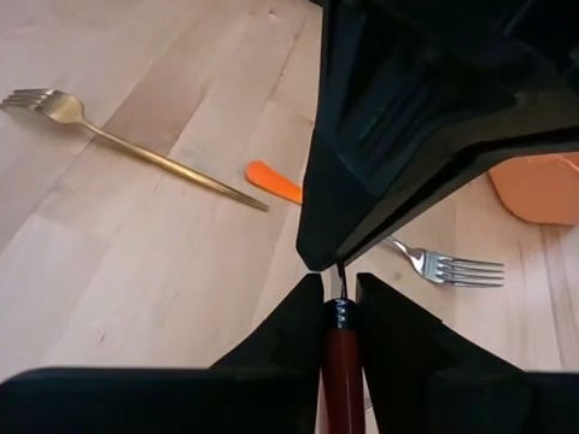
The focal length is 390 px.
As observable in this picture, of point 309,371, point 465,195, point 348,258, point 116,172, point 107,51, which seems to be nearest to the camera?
point 309,371

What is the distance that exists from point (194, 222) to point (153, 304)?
5.9 cm

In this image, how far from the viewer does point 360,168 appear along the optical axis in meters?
0.09

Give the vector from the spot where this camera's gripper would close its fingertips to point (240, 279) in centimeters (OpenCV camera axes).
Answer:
(-4.4, 1.9, 13.6)

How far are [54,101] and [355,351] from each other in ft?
0.86

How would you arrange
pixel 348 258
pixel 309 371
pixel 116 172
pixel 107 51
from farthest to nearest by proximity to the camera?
pixel 107 51 → pixel 116 172 → pixel 348 258 → pixel 309 371

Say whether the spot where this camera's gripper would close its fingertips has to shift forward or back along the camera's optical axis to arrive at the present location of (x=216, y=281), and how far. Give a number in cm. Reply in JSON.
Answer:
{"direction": "forward", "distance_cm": 13.1}

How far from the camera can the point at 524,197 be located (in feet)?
1.11

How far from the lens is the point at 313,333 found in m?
0.07

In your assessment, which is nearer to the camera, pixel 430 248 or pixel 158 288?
pixel 158 288

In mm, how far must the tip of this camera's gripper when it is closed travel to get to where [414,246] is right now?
211

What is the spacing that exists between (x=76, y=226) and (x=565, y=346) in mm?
363

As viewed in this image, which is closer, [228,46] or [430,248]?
[430,248]

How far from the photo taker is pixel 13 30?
28.8cm

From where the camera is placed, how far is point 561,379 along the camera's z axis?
0.03 metres

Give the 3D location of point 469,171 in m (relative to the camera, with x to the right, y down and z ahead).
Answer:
(0.044, -0.011, 0.094)

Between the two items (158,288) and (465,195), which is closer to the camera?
(158,288)

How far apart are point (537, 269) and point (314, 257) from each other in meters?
0.31

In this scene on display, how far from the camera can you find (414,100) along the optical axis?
0.08 meters

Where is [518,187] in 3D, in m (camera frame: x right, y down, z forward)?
(0.202, -0.026, 0.337)

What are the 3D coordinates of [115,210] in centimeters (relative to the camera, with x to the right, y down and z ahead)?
(-10.7, -0.4, 24.3)

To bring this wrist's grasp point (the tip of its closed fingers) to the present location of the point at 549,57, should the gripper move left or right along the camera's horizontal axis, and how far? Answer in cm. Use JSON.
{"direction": "right", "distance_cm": 3.0}

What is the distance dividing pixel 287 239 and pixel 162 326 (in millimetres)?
98

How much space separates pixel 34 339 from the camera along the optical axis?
0.20 meters

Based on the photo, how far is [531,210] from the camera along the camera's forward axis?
344 millimetres

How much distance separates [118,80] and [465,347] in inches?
12.04

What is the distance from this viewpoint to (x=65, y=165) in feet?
0.81
